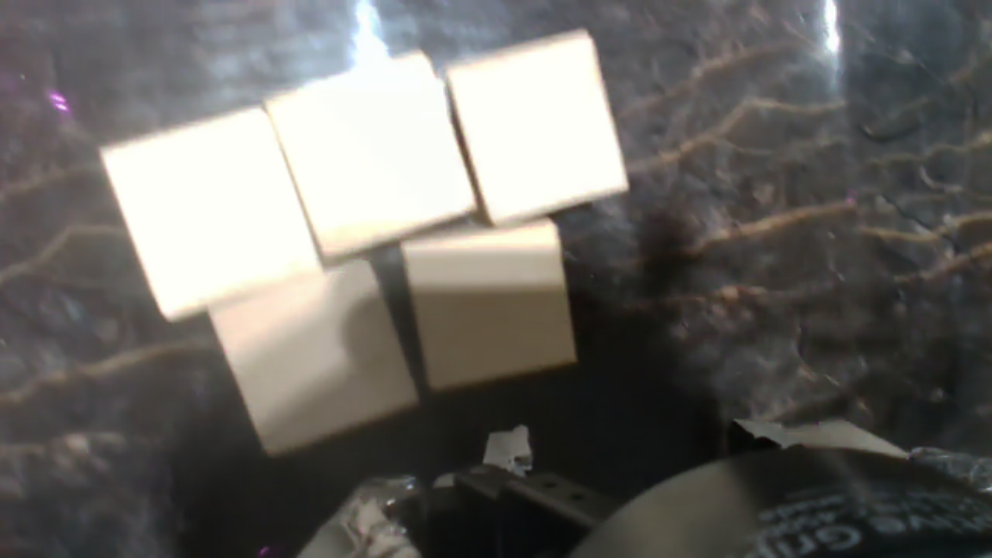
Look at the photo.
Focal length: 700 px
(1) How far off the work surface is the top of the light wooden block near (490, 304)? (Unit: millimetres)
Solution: 48
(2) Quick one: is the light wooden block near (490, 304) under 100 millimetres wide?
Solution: Yes.
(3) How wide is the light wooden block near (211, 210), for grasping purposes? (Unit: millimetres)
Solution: 48
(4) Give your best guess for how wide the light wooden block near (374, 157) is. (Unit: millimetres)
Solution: 49
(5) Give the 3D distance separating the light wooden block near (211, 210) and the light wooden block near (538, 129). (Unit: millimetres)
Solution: 101
